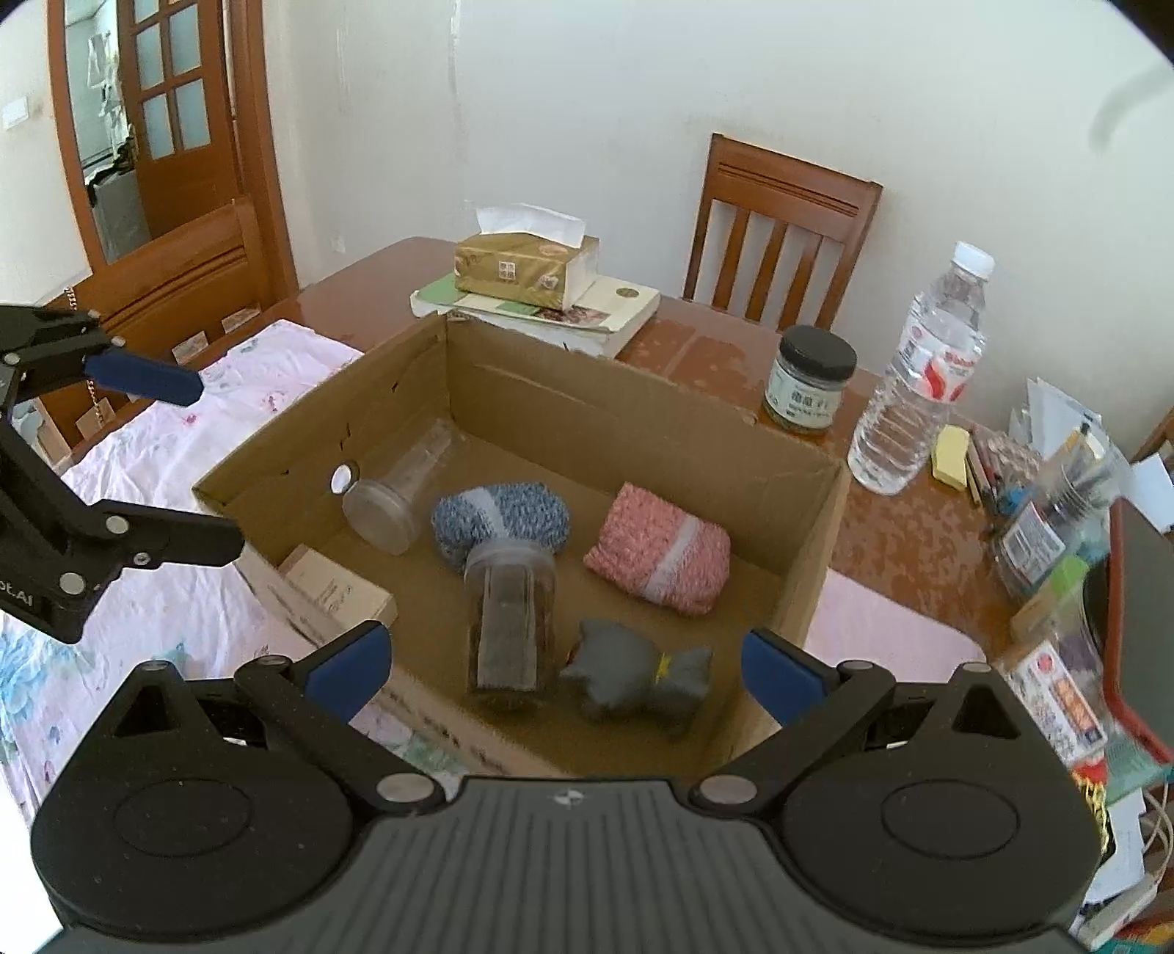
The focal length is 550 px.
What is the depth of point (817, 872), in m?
0.040
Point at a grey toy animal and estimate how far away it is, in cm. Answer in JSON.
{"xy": [635, 679], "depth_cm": 25.6}
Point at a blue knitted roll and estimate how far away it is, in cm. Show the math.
Position in the image: (503, 514)
Edge pixels: (433, 535), (568, 510)
Apparent size = sqrt((568 - 433)**2 + (535 - 510)**2) = 137 px
Physical size ~ 8.4 cm
Distance = focal length * physical size / apparent size = 550 * 8.4 / 137 = 33.7 cm
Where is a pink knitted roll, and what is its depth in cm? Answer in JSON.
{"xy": [661, 551], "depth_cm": 31.7}
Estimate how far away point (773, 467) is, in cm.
30.1
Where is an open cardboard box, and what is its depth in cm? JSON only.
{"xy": [646, 419], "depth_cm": 33.3}
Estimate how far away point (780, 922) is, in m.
0.035
